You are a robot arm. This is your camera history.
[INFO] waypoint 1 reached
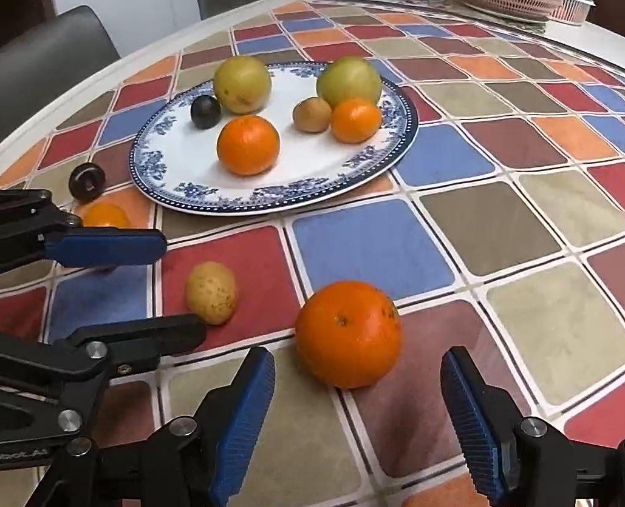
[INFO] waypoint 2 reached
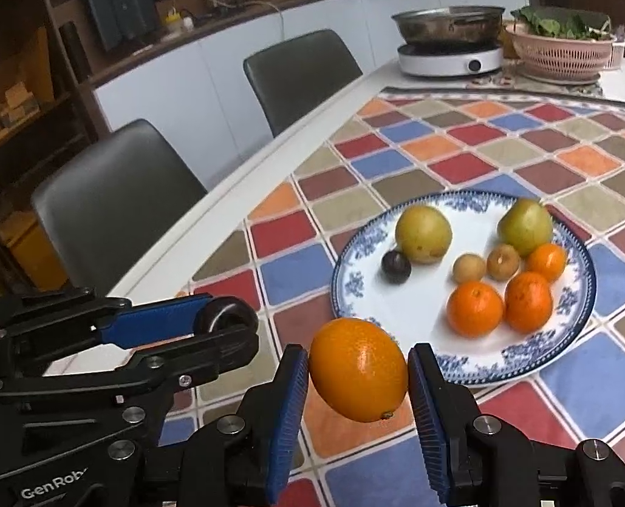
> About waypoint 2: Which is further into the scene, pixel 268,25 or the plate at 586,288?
Probably pixel 268,25.
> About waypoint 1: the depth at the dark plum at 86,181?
I'd say 22.8 centimeters.
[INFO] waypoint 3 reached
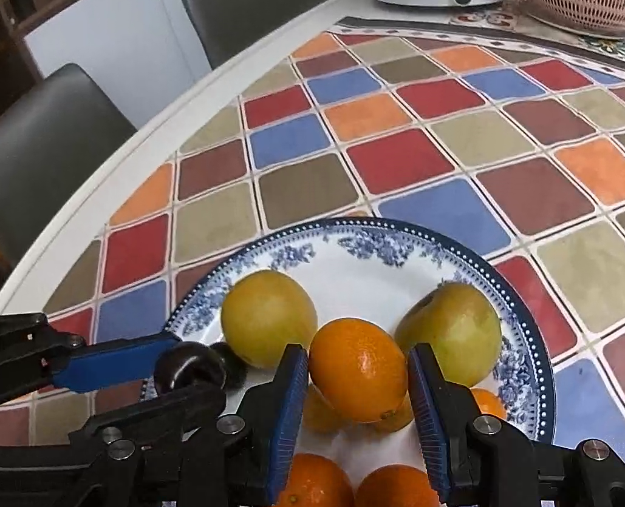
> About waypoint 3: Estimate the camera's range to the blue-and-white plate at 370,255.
Its depth is about 21.8 centimeters.
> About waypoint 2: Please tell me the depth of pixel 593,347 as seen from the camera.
I'd estimate 20.1 centimeters.
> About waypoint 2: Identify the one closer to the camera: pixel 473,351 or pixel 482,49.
Pixel 473,351 sits closer.
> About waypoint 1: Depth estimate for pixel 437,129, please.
Pixel 437,129 sits about 26.3 centimeters away.
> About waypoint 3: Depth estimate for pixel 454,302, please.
Approximately 14.5 centimeters.
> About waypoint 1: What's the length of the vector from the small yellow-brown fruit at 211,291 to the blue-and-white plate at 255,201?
Straight line: 6.6 centimeters.
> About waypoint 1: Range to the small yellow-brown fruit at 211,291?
About 15.7 centimeters from the camera.
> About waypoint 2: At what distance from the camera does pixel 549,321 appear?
About 22.2 centimeters.
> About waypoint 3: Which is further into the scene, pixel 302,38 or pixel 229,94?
Pixel 302,38 sits farther back.
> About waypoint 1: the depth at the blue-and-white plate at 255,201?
Maybe 20.3 centimeters.
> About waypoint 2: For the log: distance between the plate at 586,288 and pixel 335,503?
approx 23.0 centimeters
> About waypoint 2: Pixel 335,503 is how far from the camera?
Approximately 18.6 centimeters.
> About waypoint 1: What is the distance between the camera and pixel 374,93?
I'd estimate 25.2 centimeters.
